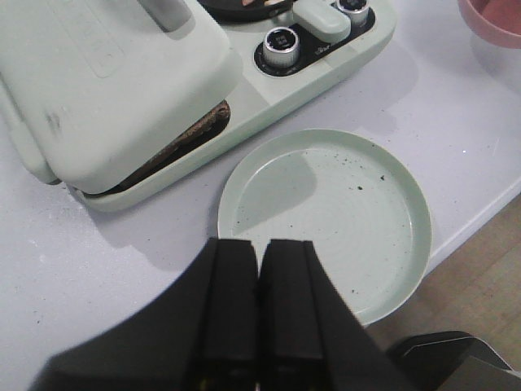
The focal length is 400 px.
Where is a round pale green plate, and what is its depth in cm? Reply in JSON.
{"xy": [324, 186], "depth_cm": 38.1}
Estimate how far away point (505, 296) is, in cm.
101.6
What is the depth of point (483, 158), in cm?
39.3
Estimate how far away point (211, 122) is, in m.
0.337
